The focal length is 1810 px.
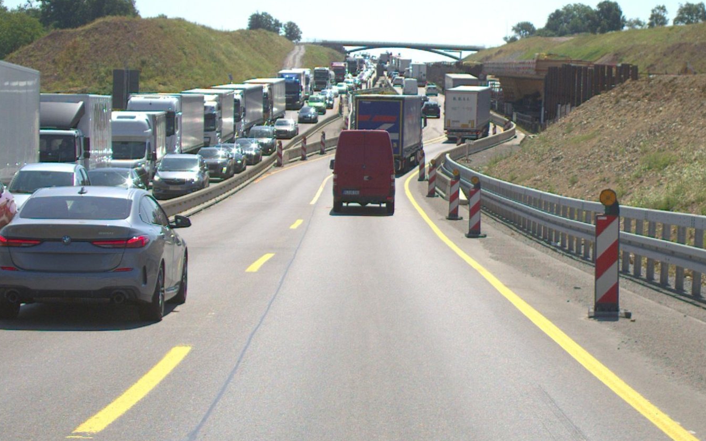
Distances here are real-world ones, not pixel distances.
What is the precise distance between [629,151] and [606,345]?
57.2m

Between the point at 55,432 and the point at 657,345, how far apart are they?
824 centimetres

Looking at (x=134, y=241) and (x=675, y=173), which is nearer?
(x=134, y=241)

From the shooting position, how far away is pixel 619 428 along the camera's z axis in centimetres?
1173

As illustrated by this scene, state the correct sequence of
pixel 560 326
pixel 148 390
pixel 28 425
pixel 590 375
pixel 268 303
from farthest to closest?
pixel 268 303, pixel 560 326, pixel 590 375, pixel 148 390, pixel 28 425

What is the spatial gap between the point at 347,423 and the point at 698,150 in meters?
52.4

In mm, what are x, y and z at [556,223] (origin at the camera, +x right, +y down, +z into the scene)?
(5317, 72, 47309)

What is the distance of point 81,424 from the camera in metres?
11.3

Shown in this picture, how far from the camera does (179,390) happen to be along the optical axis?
43.7 feet

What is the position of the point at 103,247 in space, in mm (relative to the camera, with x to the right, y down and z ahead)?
(-2416, 267, 17598)

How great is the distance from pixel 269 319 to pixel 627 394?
6683mm

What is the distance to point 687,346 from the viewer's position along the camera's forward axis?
17714 mm

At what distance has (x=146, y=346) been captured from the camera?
16523mm

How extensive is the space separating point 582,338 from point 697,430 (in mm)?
6657

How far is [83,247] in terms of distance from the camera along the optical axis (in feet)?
57.7

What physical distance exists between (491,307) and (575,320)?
1.79 m

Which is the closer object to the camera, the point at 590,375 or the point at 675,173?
the point at 590,375

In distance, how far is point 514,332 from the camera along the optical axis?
18774mm

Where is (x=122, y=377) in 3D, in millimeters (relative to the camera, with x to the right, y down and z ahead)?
(-1767, 1198, 13903)

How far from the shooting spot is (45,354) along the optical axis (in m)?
15.7

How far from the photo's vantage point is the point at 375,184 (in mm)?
55842

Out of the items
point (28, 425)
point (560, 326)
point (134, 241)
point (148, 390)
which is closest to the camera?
point (28, 425)

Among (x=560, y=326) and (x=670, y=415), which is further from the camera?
(x=560, y=326)
